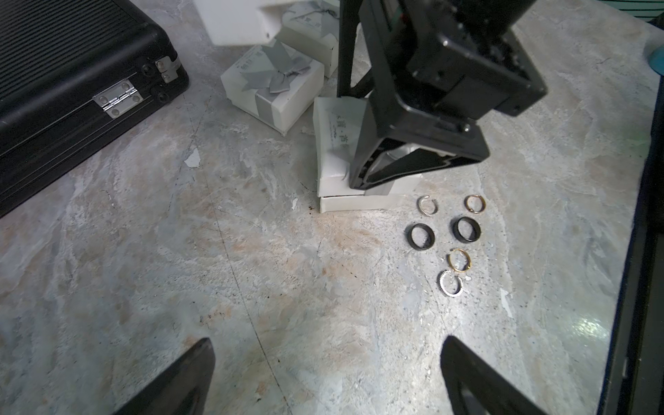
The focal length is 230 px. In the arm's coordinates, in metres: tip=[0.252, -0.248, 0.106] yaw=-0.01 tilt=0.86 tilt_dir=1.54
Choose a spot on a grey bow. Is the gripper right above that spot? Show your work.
Grey bow: pixel (275, 80)
Spot straight below the gripper: (325, 328)
Gap right in the picture ≈ -0.047 m
Gap up in the picture ≈ 0.204 m
Picture right, in the arm's axes = (cos(yaw), sin(yaw)) = (cos(-0.01), sin(-0.01)) = (1.000, -0.010)
Picture up, in the arm's axes = (-sin(yaw), cos(yaw)) = (0.010, 1.000)
Move = gap right × picture right + gap up × picture up = -0.047 × (1.000, -0.010) + 0.204 × (0.010, 1.000) = (-0.045, 0.204) m
New position = tip + move = (0.252, -0.248) + (-0.045, 0.204) = (0.207, -0.044) m
Length of the move = √((-0.045)² + 0.204²) = 0.209 m
Lined up (within 0.02 m)? 0.209 ≥ 0.02, so no
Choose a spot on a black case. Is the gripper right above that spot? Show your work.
Black case: pixel (74, 46)
Spot straight below the gripper: (325, 328)
Gap right in the picture ≈ -0.213 m
Gap up in the picture ≈ 0.209 m
Picture right, in the arm's axes = (cos(yaw), sin(yaw)) = (cos(-0.01), sin(-0.01)) = (1.000, -0.010)
Picture up, in the arm's axes = (-sin(yaw), cos(yaw)) = (0.010, 1.000)
Move = gap right × picture right + gap up × picture up = -0.213 × (1.000, -0.010) + 0.209 × (0.010, 1.000) = (-0.211, 0.211) m
New position = tip + move = (0.252, -0.248) + (-0.211, 0.211) = (0.041, -0.037) m
Length of the move = √((-0.211)² + 0.211²) = 0.298 m
Lined up (within 0.02 m)? 0.298 ≥ 0.02, so no
